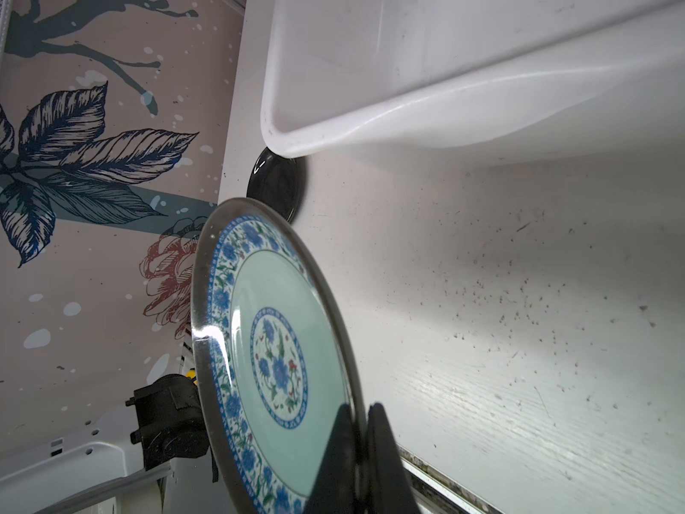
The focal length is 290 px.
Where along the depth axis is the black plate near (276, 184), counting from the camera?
46.7 cm.
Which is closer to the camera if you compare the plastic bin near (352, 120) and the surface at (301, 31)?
The plastic bin near (352, 120).
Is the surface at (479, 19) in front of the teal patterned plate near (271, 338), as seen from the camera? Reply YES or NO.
NO.
